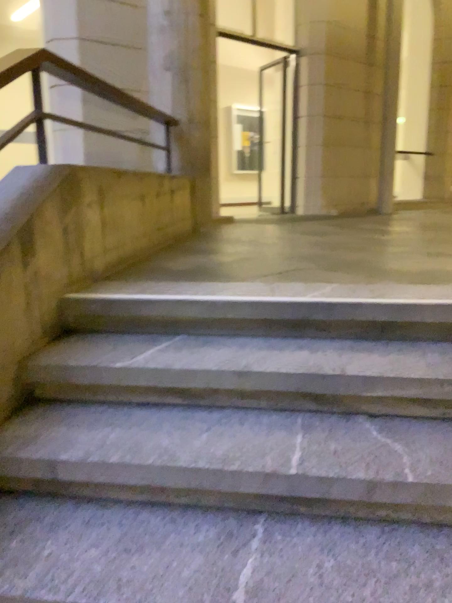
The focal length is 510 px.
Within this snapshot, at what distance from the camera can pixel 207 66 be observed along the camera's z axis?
439 cm

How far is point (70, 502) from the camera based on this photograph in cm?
145

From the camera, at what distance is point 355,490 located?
1.31m

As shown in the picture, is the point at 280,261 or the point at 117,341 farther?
the point at 280,261

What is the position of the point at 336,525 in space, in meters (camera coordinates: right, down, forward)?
(0.29, 0.60, 1.33)

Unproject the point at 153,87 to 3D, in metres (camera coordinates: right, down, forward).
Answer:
(-0.61, -1.75, 4.25)

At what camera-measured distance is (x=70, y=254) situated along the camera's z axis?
6.92ft

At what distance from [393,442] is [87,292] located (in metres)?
1.34

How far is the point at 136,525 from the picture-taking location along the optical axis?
1.34 metres

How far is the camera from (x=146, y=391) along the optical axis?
1.72 meters

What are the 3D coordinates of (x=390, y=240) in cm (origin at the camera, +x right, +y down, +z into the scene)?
(117, -39, 358)

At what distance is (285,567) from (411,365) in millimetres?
776

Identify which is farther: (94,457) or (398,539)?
(94,457)

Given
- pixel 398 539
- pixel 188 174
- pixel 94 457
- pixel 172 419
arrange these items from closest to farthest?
pixel 398 539 → pixel 94 457 → pixel 172 419 → pixel 188 174

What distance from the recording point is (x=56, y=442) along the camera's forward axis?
1.48 metres

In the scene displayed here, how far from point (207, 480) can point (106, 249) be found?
1.46 meters

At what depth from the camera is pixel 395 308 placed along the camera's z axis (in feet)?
6.04

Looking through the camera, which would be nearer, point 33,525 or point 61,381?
point 33,525

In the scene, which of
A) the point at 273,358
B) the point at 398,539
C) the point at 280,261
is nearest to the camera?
the point at 398,539

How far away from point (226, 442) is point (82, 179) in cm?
140

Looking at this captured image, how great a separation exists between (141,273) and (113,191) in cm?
47

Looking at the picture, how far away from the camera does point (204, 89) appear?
14.5 ft

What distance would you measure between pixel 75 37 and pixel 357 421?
175 inches
